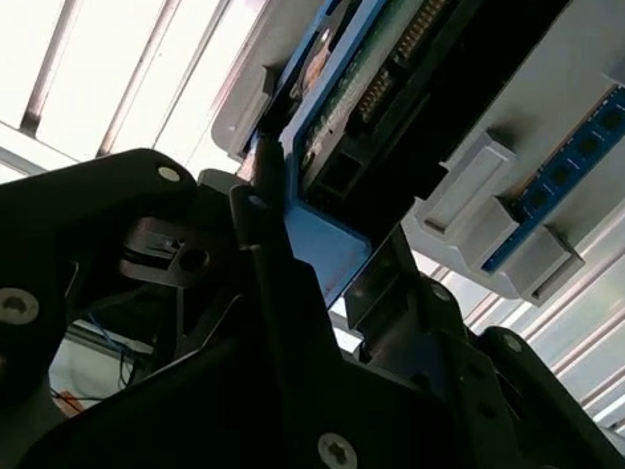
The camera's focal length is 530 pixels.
(1) Need depth of the point at [546, 202] from the camera. Tell me briefly.
Solution: 26.1 centimeters.
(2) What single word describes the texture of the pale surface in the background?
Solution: Ridged
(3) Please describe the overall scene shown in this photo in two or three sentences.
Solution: A black mechanical gripper occupies the lower part of the view, with its jaws at a blue-framed electronic part. Behind it is a grey fixture with raised holders, one of which has a narrow blue circuit board with dark chips in it. A pale, ridged surface is visible in the background.
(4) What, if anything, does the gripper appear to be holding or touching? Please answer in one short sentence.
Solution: The gripper appears to be holding a blue-framed part that has a circuit board and connectors.
